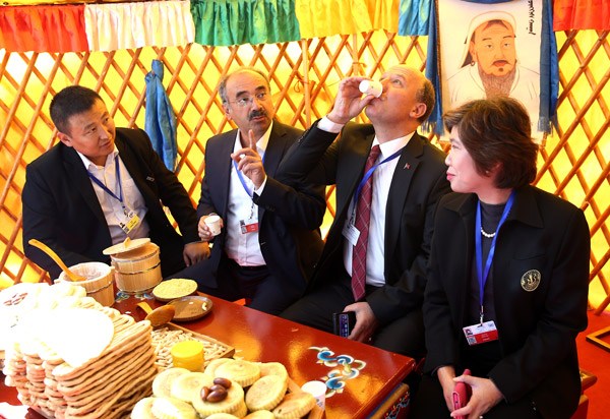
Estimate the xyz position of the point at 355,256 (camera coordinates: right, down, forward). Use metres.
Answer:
(0.17, 0.16, 1.95)

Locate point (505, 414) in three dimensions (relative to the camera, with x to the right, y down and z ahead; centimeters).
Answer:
(50, 51, 143)

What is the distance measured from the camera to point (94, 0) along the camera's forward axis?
2.88 meters

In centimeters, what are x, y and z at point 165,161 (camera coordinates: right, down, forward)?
(-79, -27, 325)

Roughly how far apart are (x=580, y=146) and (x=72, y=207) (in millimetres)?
2792

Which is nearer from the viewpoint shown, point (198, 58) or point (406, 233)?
point (406, 233)

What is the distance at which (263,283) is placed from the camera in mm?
2305

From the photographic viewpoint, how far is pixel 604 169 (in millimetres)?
2828

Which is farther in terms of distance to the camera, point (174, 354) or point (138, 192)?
point (138, 192)

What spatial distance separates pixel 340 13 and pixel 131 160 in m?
1.33

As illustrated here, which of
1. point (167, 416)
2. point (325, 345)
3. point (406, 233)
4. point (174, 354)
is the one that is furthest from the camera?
point (406, 233)

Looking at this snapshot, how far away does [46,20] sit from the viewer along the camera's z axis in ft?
9.27

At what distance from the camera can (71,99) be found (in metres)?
2.19

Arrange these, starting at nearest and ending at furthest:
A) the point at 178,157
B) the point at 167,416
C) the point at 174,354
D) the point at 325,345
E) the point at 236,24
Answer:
the point at 167,416, the point at 174,354, the point at 325,345, the point at 236,24, the point at 178,157

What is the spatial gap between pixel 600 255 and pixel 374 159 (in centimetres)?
217

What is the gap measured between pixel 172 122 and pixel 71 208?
1055 mm

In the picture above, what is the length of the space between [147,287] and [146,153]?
3.12ft

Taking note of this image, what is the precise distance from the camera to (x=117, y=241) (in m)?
2.41

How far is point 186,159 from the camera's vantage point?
3.47 metres

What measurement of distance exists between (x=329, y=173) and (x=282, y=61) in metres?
1.85

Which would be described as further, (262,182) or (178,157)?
(178,157)

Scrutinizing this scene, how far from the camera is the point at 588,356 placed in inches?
97.2

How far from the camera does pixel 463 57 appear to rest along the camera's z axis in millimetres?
2854
